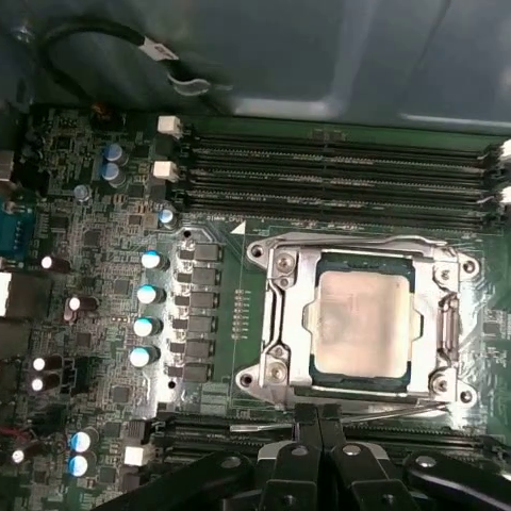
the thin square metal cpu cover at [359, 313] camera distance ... 17.7 centimeters
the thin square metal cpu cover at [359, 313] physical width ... 4.3 centimeters
